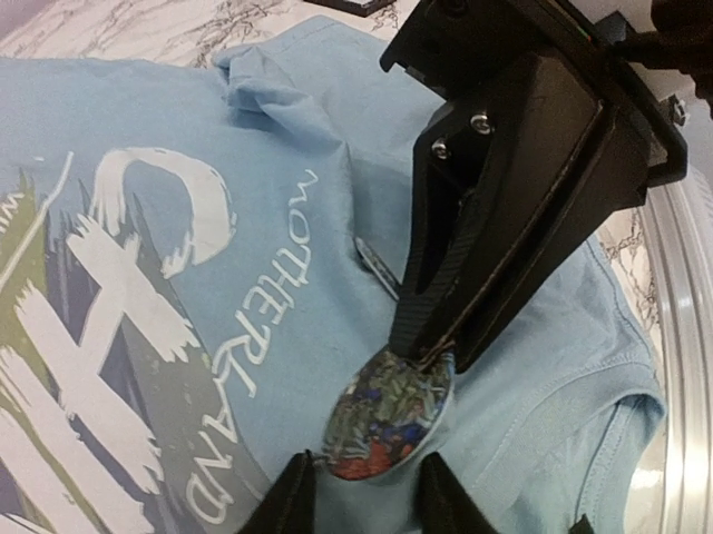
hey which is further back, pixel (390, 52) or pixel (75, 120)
Pixel (75, 120) lies farther out.

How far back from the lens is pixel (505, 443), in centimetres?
It's about 12.8 cm away.

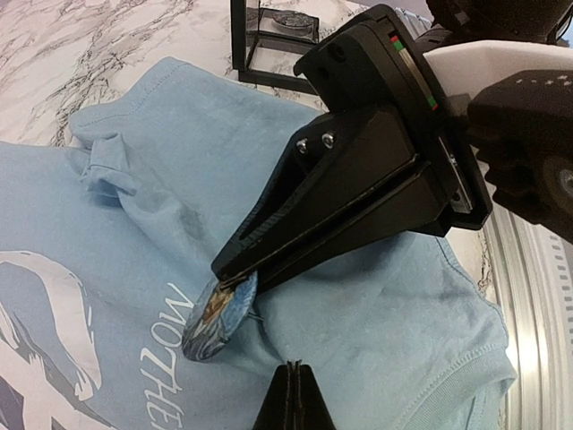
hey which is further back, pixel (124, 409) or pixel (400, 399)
Pixel (400, 399) lies farther out.

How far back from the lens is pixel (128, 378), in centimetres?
It's about 11.4 cm away.

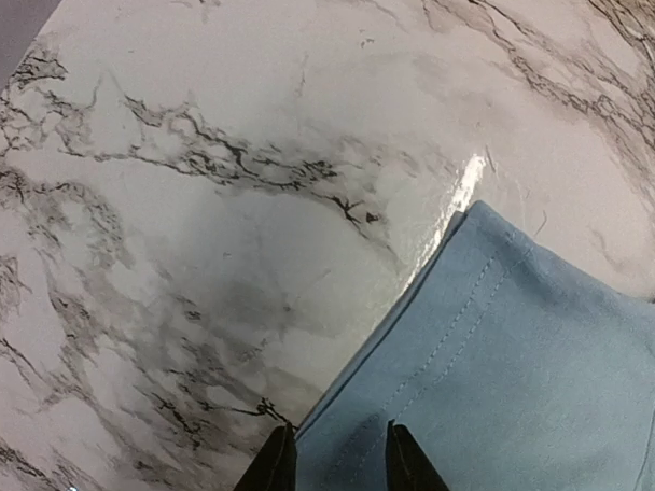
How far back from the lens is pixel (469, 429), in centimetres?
It's about 9.9 cm away.

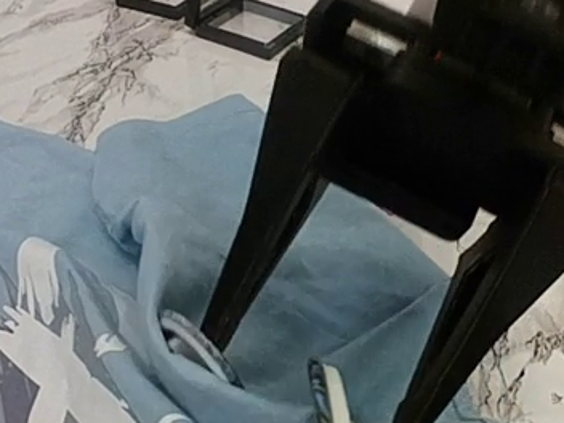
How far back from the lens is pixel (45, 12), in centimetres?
It's about 43.9 cm away.

